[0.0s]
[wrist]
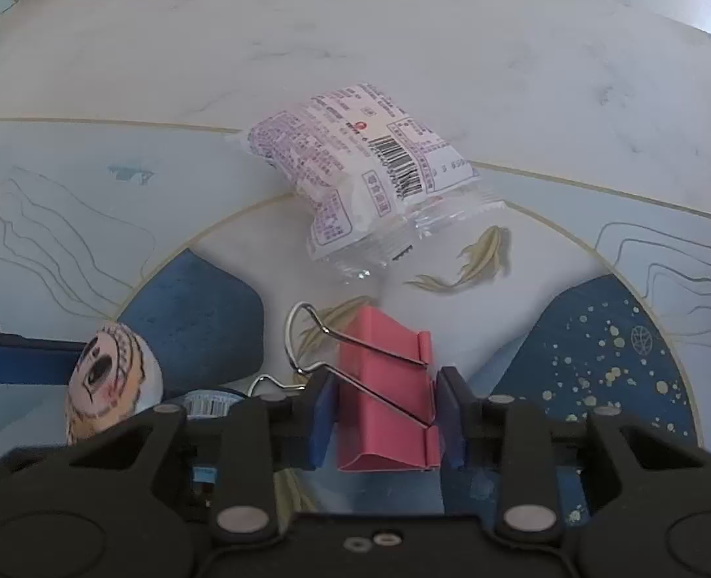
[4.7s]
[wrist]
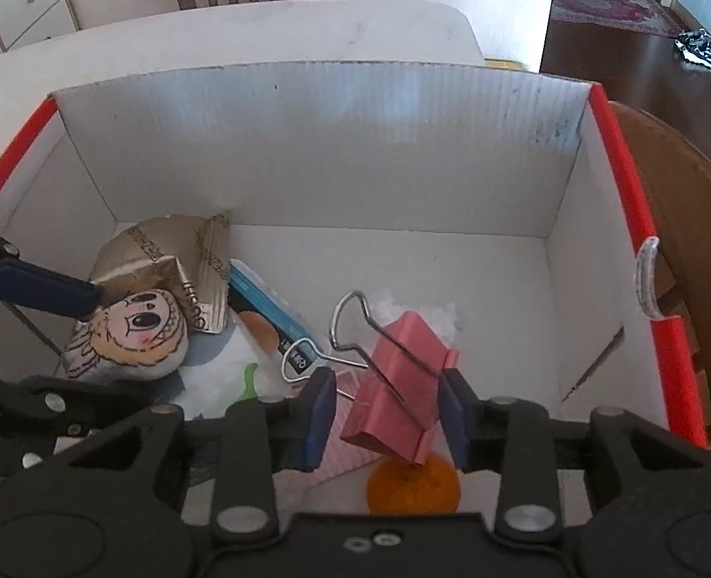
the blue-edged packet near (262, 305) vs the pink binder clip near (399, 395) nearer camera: The pink binder clip.
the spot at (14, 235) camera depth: 18.9 cm.
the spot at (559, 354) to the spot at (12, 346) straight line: 25.9 cm.
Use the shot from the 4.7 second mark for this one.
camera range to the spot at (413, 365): 16.7 cm.
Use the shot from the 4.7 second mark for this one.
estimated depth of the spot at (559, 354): 20.9 cm.
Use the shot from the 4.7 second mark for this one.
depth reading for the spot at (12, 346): 19.1 cm.
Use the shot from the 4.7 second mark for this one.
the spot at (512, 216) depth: 23.8 cm.
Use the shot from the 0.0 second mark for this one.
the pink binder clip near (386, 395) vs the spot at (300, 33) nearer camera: The pink binder clip near (386, 395).
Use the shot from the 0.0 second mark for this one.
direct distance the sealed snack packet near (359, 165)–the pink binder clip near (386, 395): 8.4 cm.
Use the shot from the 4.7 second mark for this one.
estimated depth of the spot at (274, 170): 23.4 cm.
